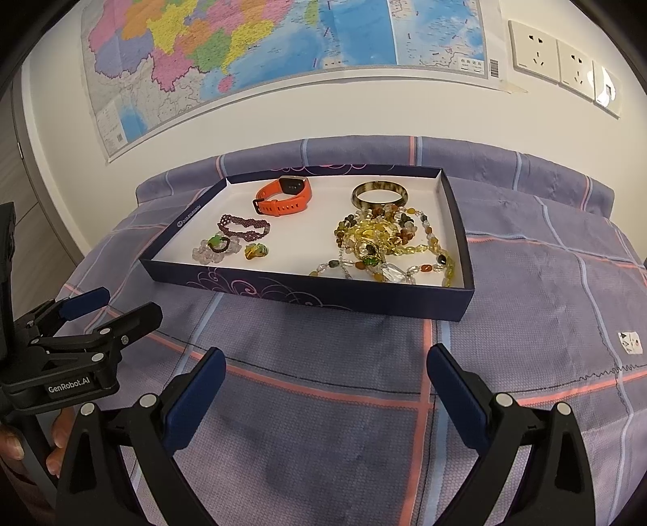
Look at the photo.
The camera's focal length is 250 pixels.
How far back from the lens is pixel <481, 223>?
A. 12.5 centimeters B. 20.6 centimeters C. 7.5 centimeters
B
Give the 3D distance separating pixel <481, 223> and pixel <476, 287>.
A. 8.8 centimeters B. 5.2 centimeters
A
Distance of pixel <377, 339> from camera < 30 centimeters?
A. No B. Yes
B
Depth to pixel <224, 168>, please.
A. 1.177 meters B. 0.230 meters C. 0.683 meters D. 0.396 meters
D
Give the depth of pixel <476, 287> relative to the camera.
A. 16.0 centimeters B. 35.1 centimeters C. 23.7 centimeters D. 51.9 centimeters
A
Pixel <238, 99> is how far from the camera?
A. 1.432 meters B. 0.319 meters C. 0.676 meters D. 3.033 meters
B
